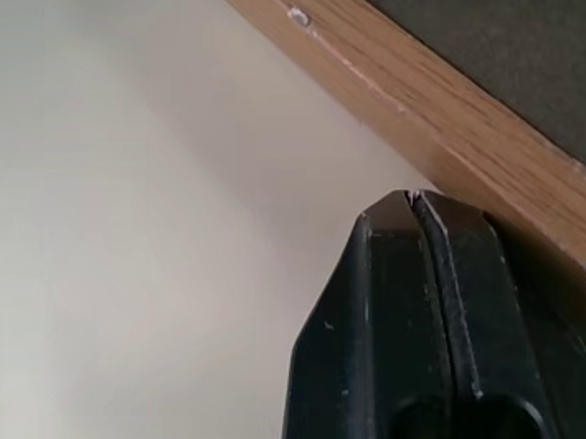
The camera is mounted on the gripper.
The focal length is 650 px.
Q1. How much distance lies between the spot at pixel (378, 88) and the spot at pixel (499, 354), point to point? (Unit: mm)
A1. roughly 41 millimetres

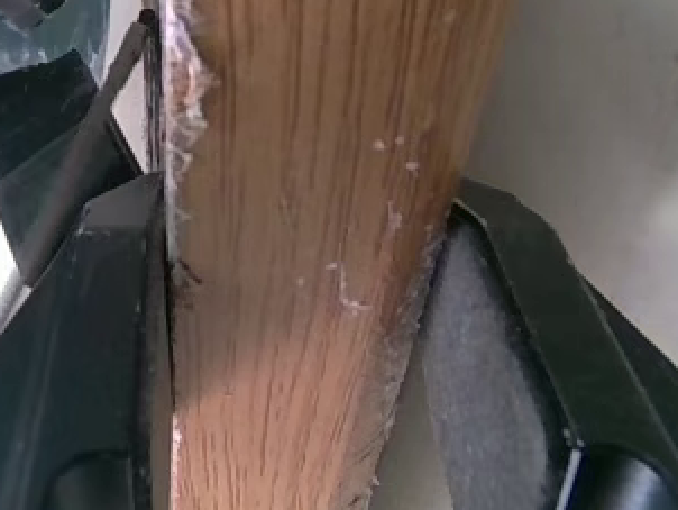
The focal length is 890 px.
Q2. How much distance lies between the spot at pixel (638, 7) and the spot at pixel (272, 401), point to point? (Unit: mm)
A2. roughly 59 millimetres

